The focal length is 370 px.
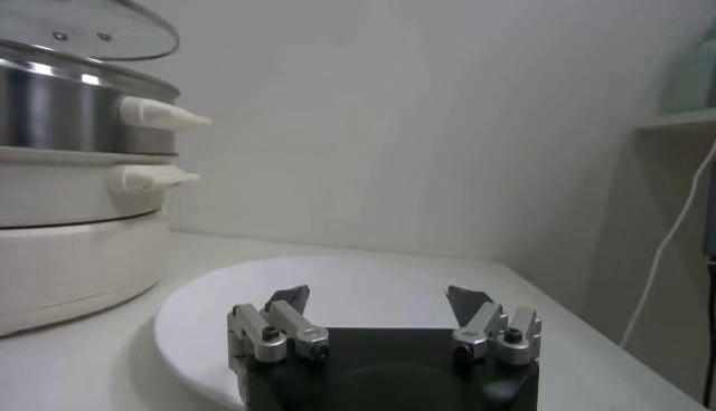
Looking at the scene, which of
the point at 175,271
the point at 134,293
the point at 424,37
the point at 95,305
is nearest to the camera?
the point at 95,305

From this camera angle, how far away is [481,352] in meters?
0.145

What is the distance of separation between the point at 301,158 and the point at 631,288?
66.6cm

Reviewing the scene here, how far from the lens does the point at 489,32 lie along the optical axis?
614 mm

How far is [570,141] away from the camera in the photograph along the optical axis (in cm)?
64.3

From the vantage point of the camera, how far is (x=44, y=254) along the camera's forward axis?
11.11 inches

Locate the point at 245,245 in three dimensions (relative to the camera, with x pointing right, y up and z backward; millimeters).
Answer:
(-199, -65, -625)

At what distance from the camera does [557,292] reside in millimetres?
692

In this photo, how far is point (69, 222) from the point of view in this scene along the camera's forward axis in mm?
297

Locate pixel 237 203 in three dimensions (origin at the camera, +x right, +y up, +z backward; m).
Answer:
(-0.225, 0.006, -0.660)

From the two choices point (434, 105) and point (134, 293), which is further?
point (434, 105)

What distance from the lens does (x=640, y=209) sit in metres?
0.664

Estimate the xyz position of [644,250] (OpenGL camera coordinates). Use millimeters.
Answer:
(528, -81, -677)

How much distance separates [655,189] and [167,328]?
789mm

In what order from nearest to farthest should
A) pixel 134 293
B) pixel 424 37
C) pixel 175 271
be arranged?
pixel 134 293 → pixel 175 271 → pixel 424 37

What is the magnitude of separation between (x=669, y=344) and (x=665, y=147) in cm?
36.4

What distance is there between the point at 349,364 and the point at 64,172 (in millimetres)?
286

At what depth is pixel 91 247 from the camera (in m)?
0.308

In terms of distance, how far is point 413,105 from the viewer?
63.3 cm

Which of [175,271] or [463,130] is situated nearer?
[175,271]

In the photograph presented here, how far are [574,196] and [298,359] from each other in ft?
2.186

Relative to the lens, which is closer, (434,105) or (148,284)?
(148,284)

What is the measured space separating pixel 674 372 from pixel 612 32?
0.631m
